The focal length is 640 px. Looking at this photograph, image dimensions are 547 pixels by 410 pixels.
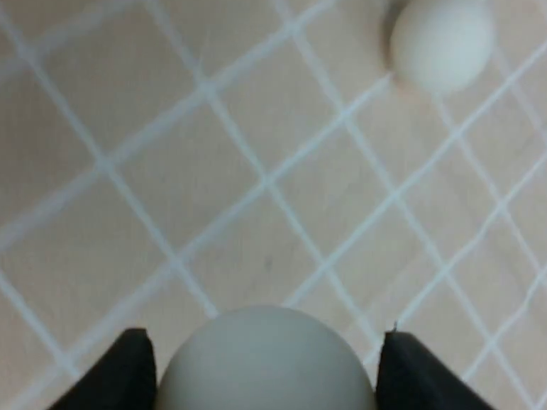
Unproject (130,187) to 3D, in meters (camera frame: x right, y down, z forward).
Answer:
(-0.051, -0.006, 0.229)

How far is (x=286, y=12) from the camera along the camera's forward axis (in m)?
0.28

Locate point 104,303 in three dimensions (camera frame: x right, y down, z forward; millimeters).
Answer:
(-58, 34, 217)

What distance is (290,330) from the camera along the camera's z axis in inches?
4.30

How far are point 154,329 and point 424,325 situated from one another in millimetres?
124

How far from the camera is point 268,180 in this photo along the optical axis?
0.846 feet

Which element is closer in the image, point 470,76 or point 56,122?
point 56,122

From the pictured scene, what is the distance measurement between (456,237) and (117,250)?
161 millimetres

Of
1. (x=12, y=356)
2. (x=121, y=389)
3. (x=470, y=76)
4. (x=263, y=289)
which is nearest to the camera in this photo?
(x=121, y=389)

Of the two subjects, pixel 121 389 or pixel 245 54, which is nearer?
pixel 121 389

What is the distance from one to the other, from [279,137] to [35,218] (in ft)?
0.34

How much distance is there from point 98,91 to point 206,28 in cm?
5.4

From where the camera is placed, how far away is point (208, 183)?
0.24 m

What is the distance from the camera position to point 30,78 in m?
0.22

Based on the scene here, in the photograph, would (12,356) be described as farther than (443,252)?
No

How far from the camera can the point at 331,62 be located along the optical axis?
0.934 ft

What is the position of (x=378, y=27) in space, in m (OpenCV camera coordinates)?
(0.049, -0.083, 0.302)

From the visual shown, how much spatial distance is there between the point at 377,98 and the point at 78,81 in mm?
135

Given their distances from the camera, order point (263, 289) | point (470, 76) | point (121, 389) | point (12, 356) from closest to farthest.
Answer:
point (121, 389) → point (12, 356) → point (263, 289) → point (470, 76)

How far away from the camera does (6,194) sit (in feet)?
0.68

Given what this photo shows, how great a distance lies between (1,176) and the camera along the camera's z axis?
20.8 cm

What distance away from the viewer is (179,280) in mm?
232

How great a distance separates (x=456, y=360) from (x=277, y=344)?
204 mm
